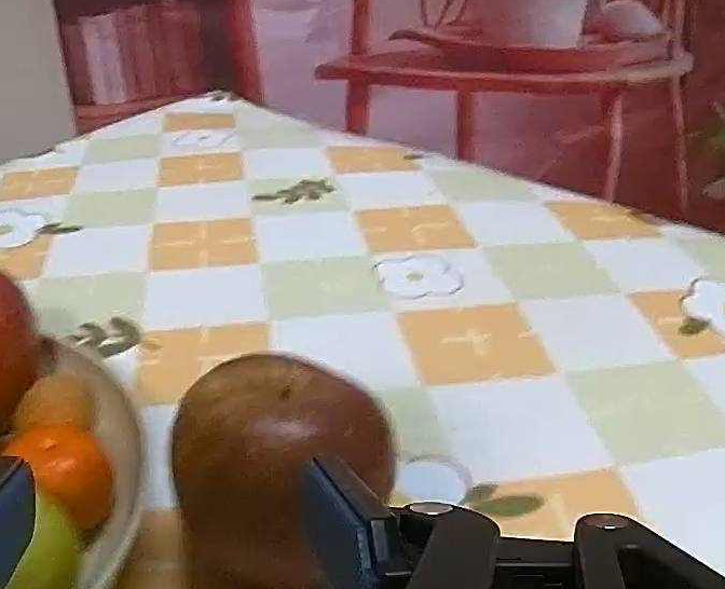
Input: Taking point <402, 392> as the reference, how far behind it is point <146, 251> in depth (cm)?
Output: 10.0
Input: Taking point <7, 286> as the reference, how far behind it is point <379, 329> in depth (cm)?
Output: 8.4
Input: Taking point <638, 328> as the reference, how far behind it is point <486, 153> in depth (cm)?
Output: 58.5
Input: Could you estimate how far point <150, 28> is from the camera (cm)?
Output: 78.9
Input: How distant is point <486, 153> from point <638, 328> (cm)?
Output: 61.1
